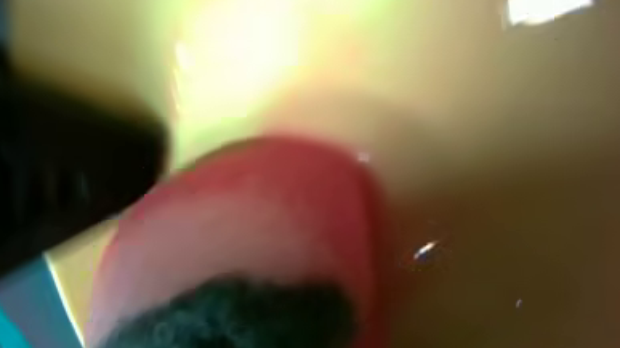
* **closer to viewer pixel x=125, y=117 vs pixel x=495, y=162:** Pixel x=495, y=162.
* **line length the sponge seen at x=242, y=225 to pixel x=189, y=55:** 0.029 m.
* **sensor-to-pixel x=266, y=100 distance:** 0.084 m.
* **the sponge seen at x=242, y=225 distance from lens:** 0.080 m.
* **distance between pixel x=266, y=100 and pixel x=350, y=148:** 0.016 m.
